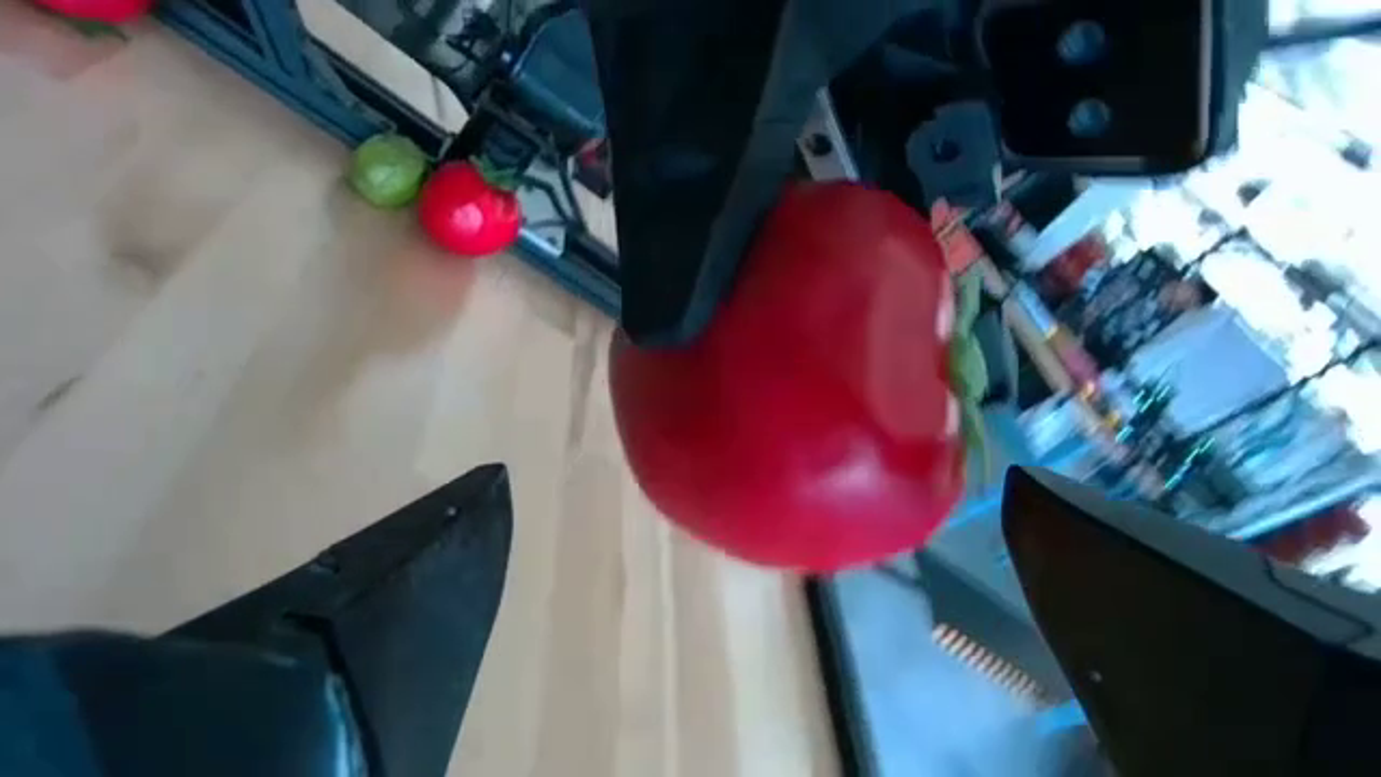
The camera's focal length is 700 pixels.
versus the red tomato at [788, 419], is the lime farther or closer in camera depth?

Farther

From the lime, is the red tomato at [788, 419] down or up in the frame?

Down

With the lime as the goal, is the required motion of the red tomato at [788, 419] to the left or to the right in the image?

Left

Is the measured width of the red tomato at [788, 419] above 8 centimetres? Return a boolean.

False

